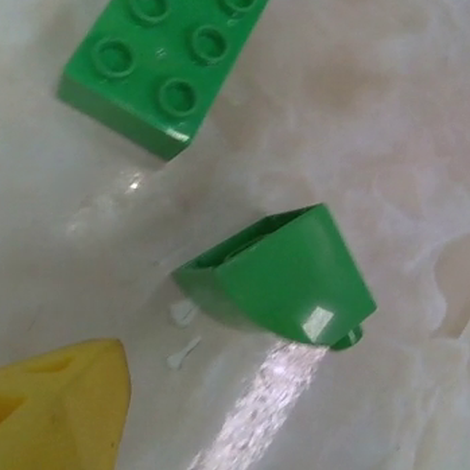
In this image, which way should the gripper move vertically to get farther from the flat six-stud green brick near <162, 39>? Answer up or down.
down
Keeping the flat six-stud green brick near <162, 39> still, would the gripper need to go left to be in line with it?
yes
Does a forward translation of 10 cm leave the gripper's fingertips short of the point level with the flat six-stud green brick near <162, 39>?
no
